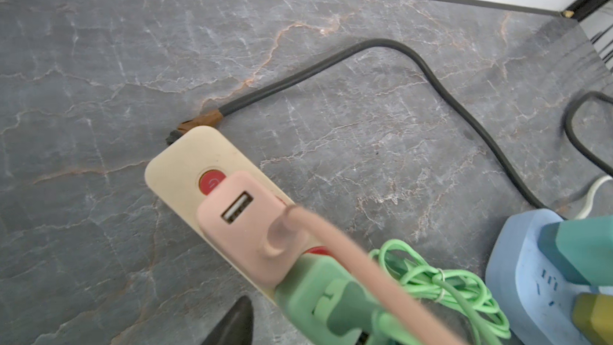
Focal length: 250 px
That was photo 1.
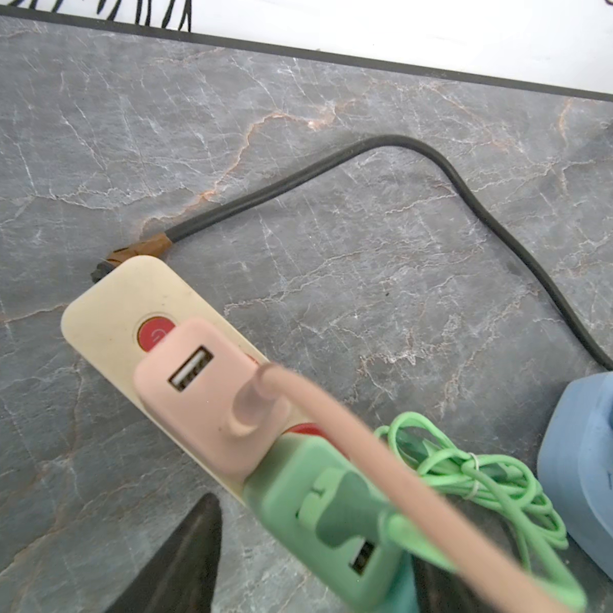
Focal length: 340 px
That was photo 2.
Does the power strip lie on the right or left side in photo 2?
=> Right
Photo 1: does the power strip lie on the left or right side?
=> Right
